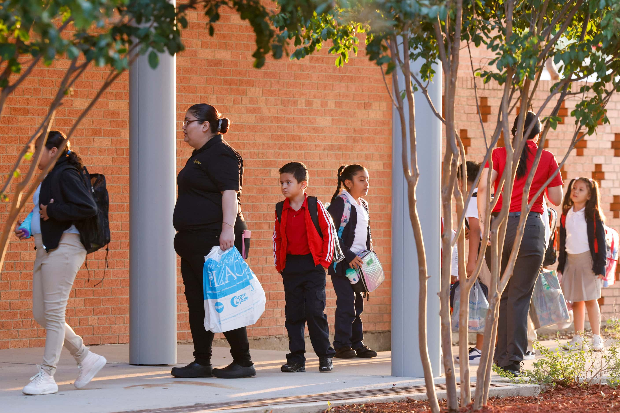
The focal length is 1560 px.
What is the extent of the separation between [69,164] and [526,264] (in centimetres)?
365

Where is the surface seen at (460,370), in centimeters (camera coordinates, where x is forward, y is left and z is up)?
(836, -81, -88)

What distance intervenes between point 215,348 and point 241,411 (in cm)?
693

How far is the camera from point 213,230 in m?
11.0

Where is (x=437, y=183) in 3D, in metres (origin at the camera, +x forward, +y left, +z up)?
(11.14, -0.91, 0.17)

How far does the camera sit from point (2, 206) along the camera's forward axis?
14.6m

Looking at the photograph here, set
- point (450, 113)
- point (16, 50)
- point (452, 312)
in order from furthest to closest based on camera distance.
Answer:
1. point (452, 312)
2. point (450, 113)
3. point (16, 50)

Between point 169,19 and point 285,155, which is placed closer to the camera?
point 169,19

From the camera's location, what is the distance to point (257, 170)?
55.0 ft

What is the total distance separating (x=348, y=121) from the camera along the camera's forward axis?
58.3 feet

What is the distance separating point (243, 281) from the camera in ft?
35.3

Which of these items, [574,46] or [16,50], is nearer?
[16,50]

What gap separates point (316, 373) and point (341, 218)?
8.10 ft

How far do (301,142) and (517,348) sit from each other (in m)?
6.06

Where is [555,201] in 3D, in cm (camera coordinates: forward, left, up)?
(1204, -189, 4)

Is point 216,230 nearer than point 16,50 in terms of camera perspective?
No

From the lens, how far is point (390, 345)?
18.5 m

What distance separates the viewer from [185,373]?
11.1 m

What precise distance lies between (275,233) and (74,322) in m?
3.44

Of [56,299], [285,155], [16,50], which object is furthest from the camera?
[285,155]

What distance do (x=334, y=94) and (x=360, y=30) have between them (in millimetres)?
7822

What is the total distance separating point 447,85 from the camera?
7.70m

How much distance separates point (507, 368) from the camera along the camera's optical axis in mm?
11734
